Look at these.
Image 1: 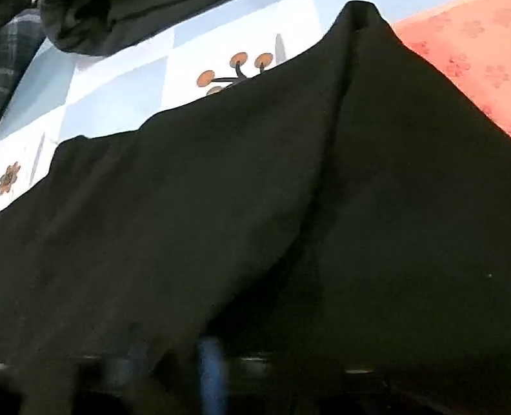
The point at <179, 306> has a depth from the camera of 7.0 in.
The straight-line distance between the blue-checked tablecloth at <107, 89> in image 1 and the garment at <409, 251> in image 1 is 9.5 in.
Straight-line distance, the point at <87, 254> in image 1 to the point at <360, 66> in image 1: 5.8 in.
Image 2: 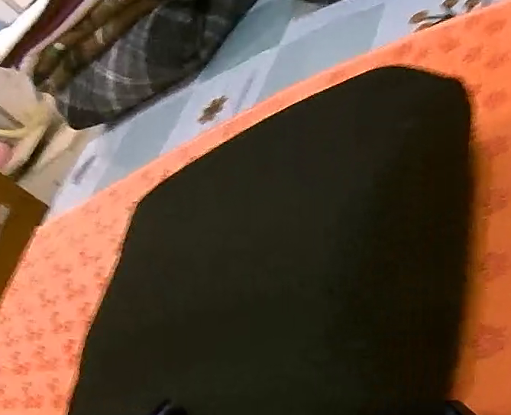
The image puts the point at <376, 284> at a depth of 5.5 in.
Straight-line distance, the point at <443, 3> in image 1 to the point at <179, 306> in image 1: 7.3 in.
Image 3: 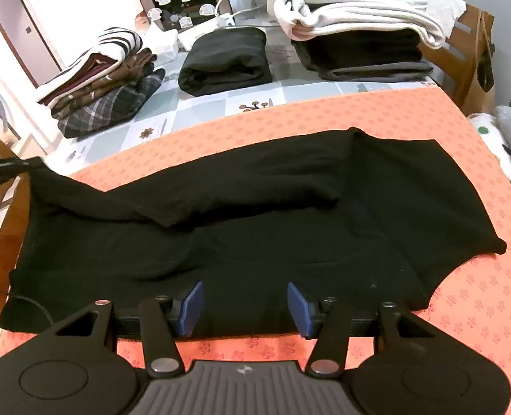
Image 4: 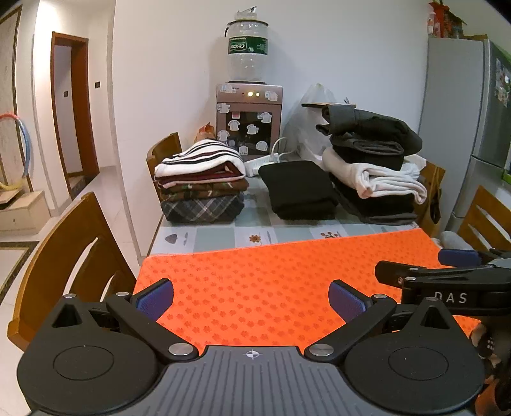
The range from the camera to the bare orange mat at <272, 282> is 18.0 in.
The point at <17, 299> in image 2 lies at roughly 19.4 in from the camera.
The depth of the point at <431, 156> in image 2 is 6.4 in.
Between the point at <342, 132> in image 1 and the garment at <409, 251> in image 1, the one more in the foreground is the garment at <409, 251> in image 1.
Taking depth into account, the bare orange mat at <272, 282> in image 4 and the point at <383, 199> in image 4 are 17.0 in apart.
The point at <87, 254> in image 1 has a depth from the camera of 8.5 in.
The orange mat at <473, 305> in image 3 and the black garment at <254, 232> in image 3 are 9.3 in apart.
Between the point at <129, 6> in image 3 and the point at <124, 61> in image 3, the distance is 27.3 in.
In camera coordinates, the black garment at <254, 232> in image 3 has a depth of 10.0 in.
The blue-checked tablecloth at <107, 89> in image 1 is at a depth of 12.3 in.
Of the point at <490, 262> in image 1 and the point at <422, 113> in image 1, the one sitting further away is the point at <422, 113> in image 1.
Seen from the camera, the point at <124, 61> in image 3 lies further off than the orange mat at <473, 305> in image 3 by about 9.1 in.
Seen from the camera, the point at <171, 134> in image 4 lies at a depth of 40.7 in.
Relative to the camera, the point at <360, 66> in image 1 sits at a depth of 7.1 in.
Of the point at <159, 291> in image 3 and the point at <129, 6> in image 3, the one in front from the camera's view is the point at <159, 291> in image 3.
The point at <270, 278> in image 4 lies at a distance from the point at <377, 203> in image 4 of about 15.9 in.
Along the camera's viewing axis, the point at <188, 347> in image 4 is 2.4 in out.
